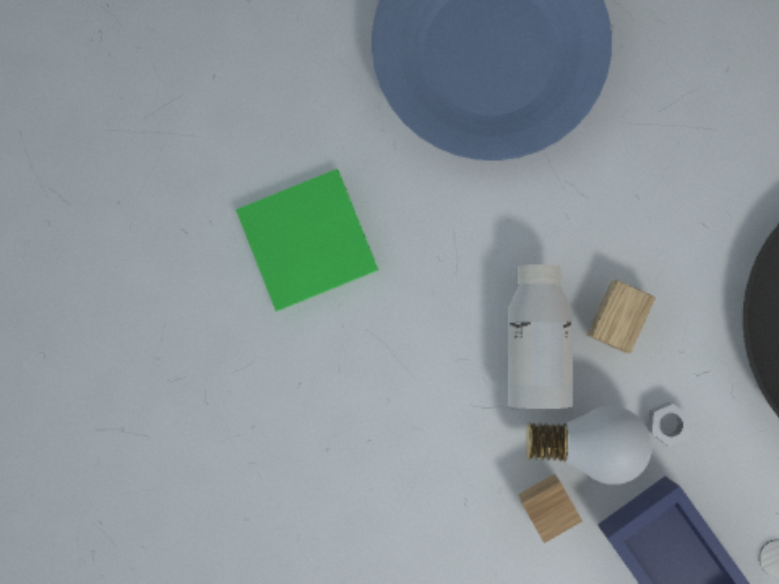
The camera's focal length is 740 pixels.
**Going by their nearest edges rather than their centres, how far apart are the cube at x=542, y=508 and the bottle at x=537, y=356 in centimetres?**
5 cm.

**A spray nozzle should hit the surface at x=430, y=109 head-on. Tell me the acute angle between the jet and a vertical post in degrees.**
27 deg.

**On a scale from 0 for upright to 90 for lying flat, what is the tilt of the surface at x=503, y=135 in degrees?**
63 deg.

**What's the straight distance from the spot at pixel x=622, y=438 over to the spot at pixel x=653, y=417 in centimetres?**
5 cm.

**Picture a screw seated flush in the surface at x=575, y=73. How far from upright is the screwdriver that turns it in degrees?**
27 deg.

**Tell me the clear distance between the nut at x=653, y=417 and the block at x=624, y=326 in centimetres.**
4 cm.

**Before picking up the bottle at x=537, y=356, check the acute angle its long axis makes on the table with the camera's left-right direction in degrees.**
90 deg.

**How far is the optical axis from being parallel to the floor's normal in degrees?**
6 deg.

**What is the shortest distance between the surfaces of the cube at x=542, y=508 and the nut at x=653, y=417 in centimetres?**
7 cm.

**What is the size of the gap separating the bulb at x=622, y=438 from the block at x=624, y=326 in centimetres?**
4 cm.

